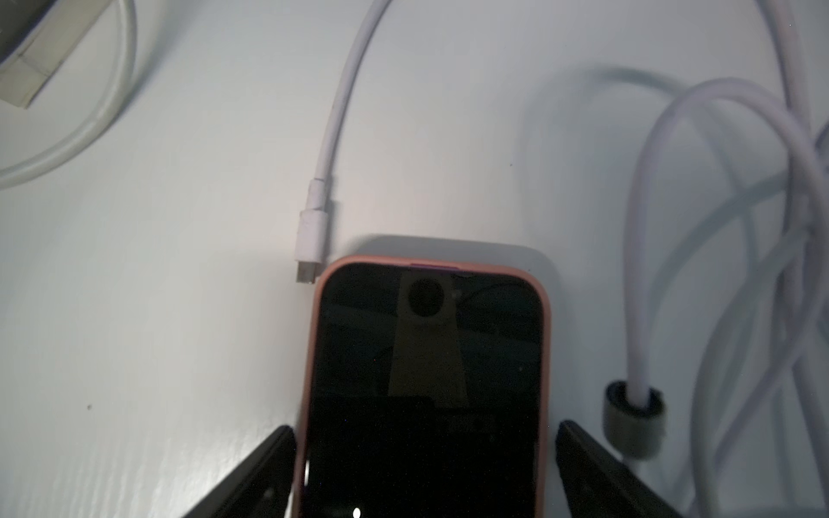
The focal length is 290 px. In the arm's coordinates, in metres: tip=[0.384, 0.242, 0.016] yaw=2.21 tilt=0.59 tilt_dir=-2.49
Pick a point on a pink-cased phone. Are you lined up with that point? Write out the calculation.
Pink-cased phone: at (425, 358)
Going straight down, the gripper lands at: (420, 434)
Error right in the image: about 0.001 m
Error up in the image: about 0.024 m
Image right, in the arm's axes = (cos(yaw), sin(yaw)) = (cos(2.21), sin(2.21)) = (-0.597, 0.803)
Image up, in the arm's axes = (-sin(yaw), cos(yaw)) = (-0.803, -0.597)
Move = error right * image right + error up * image up = 0.001 * (-0.597, 0.803) + 0.024 * (-0.803, -0.597) = (-0.020, -0.014) m
Goal = tip + move = (0.384, 0.242) + (-0.020, -0.014) = (0.364, 0.228) m
Length of the move = sqrt((-0.020)^2 + (-0.014)^2) = 0.024 m
Lined up (within 0.02 m)? 0.024 >= 0.02, so no
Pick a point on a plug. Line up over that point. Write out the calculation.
Plug: at (311, 233)
Going straight down, the gripper lands at: (420, 434)
Error right in the image: about -0.039 m
Error up in the image: about 0.061 m
Image right, in the arm's axes = (cos(yaw), sin(yaw)) = (cos(2.21), sin(2.21)) = (-0.597, 0.803)
Image up, in the arm's axes = (-sin(yaw), cos(yaw)) = (-0.803, -0.597)
Move = error right * image right + error up * image up = -0.039 * (-0.597, 0.803) + 0.061 * (-0.803, -0.597) = (-0.026, -0.068) m
Goal = tip + move = (0.384, 0.242) + (-0.026, -0.068) = (0.358, 0.174) m
Length of the move = sqrt((-0.026)^2 + (-0.068)^2) = 0.073 m
Already lined up (within 0.02 m)? 0.073 >= 0.02, so no
